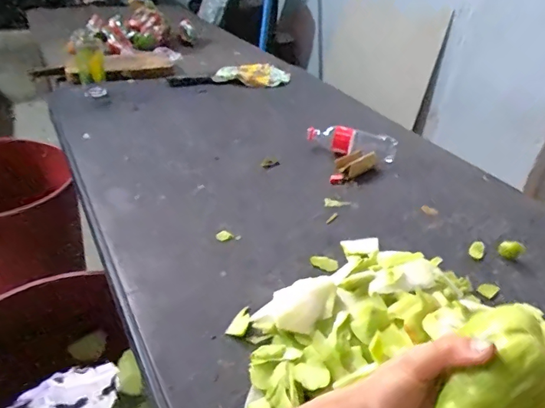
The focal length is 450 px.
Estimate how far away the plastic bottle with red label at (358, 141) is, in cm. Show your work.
Opposite edges: (307, 132), (396, 152)
True size ≈ 18.9 cm
Apparent size = √((396 - 307)² + (152 - 132)²) = 91 px
Depth = focal length · true size / apparent size = 450 · 18.9 / 91 = 93.5 cm
